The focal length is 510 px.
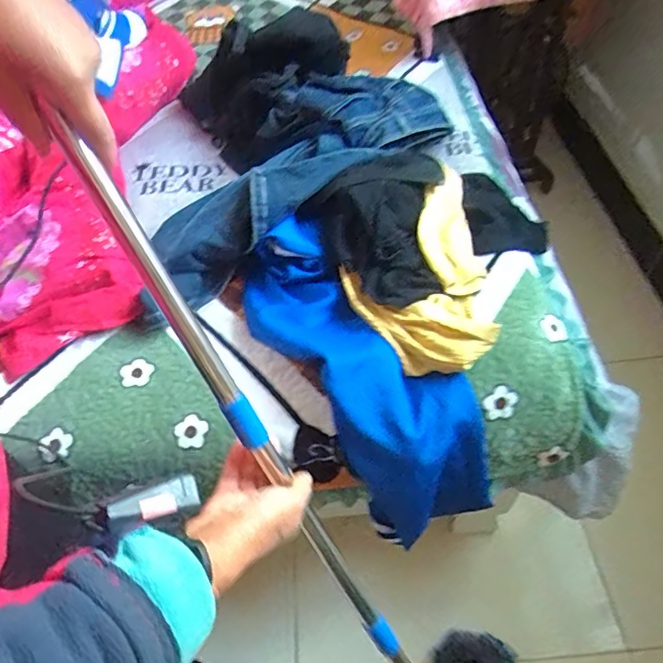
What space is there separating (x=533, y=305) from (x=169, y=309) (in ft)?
1.668

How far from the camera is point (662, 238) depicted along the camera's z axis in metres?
1.295

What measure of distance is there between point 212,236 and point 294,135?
0.754ft

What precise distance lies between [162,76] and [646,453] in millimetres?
1507

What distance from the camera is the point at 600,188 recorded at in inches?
63.27

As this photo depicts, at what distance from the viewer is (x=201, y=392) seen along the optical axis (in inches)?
27.43

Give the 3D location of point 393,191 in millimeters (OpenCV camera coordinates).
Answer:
(93, -209, 768)

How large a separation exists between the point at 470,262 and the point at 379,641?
50.8 cm

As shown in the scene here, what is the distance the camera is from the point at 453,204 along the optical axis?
79.5cm

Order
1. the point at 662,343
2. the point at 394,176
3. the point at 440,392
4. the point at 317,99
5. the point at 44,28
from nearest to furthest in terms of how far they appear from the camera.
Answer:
1. the point at 44,28
2. the point at 440,392
3. the point at 394,176
4. the point at 317,99
5. the point at 662,343

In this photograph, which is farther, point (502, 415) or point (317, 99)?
point (317, 99)

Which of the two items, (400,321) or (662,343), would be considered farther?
(662,343)

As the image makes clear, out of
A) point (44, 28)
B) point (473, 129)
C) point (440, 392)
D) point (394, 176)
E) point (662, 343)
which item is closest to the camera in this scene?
point (44, 28)

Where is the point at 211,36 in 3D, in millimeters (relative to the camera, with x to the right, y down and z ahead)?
(-320, -786, 1372)

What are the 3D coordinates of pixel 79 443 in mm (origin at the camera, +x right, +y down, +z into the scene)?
(-330, 146, 673)

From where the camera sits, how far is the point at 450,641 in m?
0.938

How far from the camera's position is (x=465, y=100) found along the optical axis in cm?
113.9

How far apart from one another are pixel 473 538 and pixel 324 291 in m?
0.649

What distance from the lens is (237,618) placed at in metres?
0.965

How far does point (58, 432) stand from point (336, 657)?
0.654 m

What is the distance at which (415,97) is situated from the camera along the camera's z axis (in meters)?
0.902

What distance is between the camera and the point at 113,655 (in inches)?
11.20

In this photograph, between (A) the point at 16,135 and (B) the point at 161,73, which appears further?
(B) the point at 161,73
